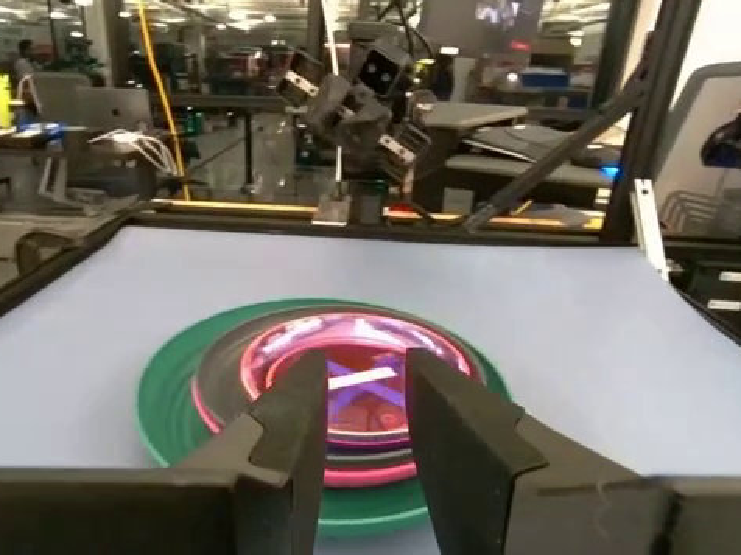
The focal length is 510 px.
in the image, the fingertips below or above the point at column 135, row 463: above
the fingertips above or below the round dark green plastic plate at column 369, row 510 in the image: above
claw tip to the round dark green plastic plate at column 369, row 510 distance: 6.5 inches
